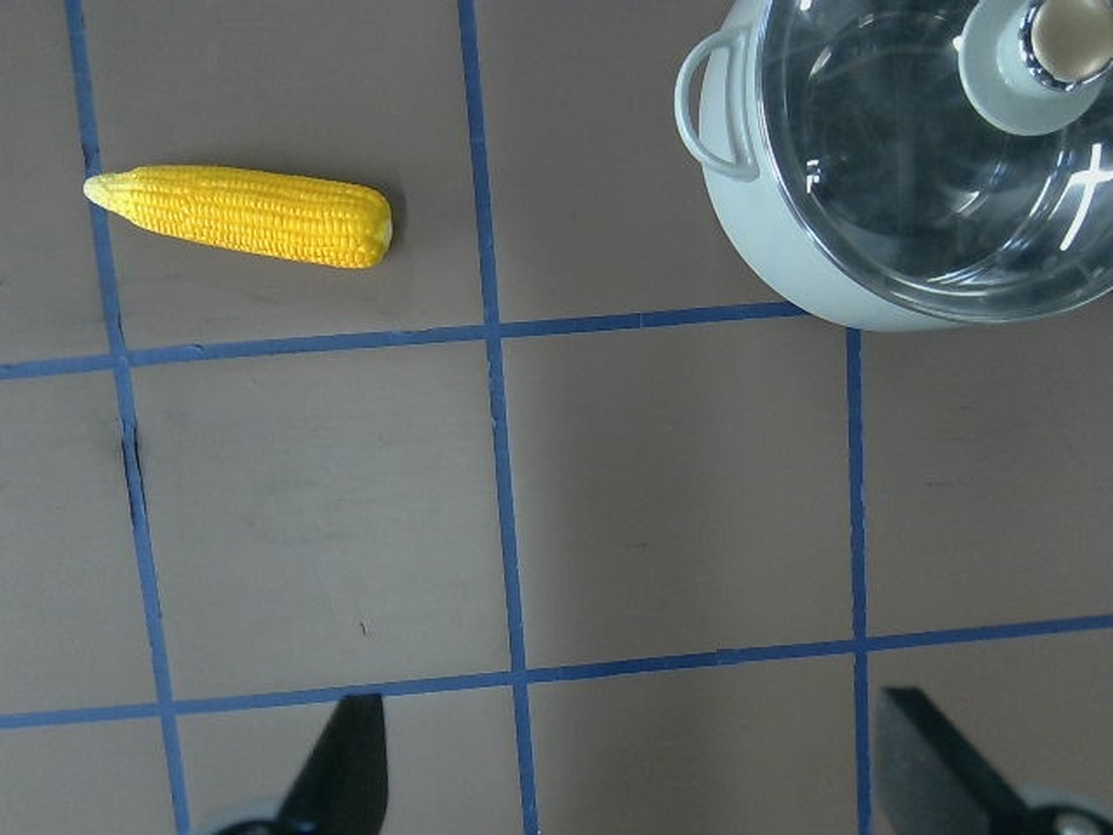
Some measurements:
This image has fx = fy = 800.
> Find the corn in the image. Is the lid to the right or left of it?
right
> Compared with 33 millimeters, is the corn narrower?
no
